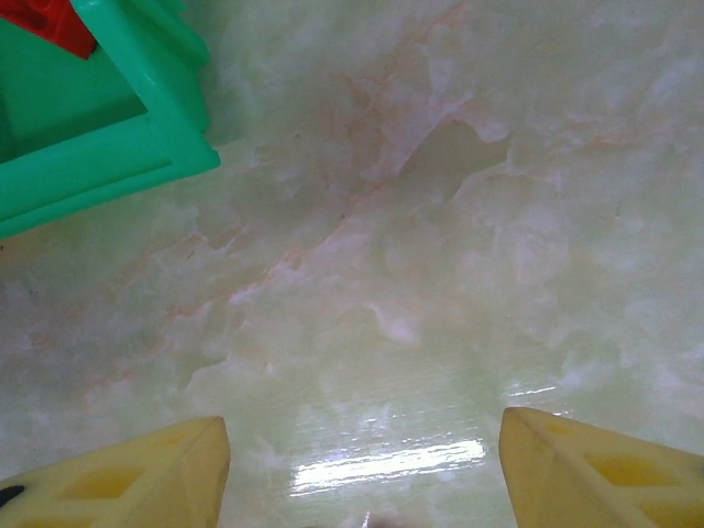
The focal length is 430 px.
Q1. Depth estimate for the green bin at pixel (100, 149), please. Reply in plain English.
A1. The depth is 16.1 cm.

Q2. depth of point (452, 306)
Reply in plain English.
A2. Point (452, 306) sits about 18.7 cm away.

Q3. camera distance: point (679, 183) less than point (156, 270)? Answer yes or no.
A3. Yes.

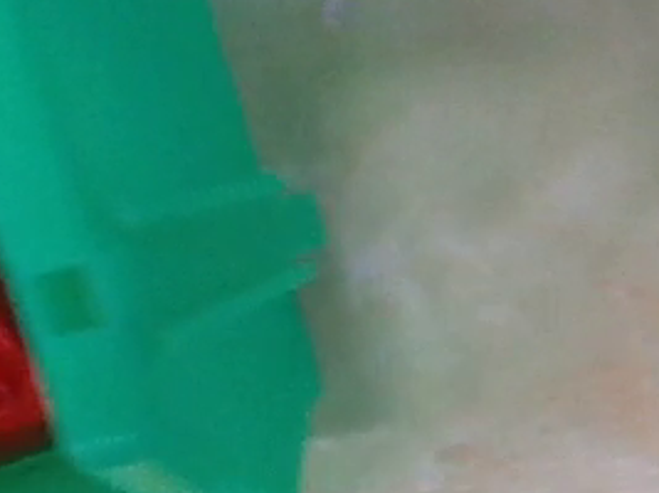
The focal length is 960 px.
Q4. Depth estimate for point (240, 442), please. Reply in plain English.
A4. The depth is 12.7 cm.

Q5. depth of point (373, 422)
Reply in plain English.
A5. Point (373, 422) sits about 18.0 cm away.

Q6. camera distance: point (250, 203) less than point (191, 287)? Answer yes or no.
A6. No.

